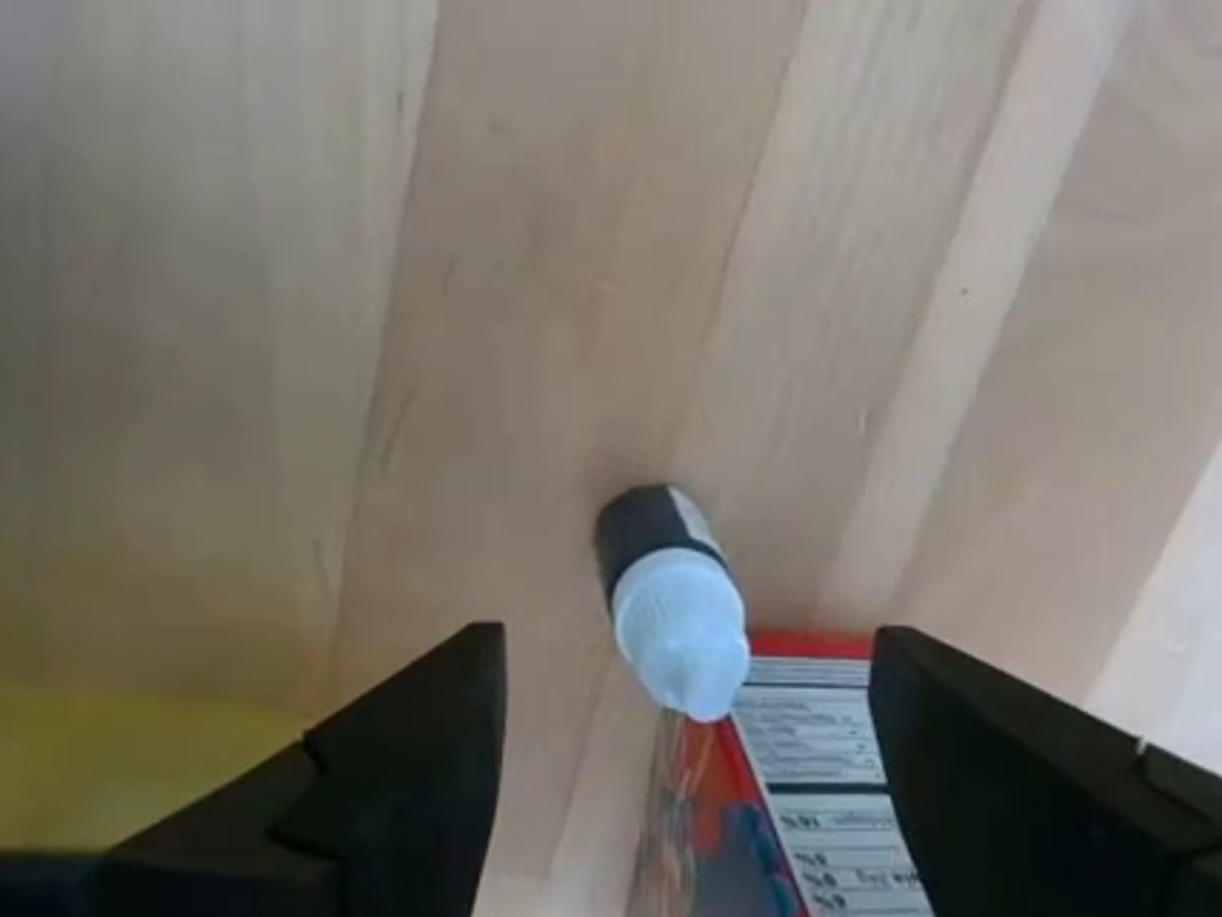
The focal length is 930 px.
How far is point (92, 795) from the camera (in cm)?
13.9
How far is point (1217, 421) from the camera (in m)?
0.16
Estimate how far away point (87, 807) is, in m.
0.14
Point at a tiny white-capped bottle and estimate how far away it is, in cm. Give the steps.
Location: (669, 589)
Endpoints: (611, 620), (733, 591)
Apparent span = sqrt((733 - 611)**2 + (620 - 591)**2) = 125 px
Physical span ~ 1.7 cm
Depth = focal length * physical span / apparent span = 930 * 1.7 / 125 = 12.6 cm
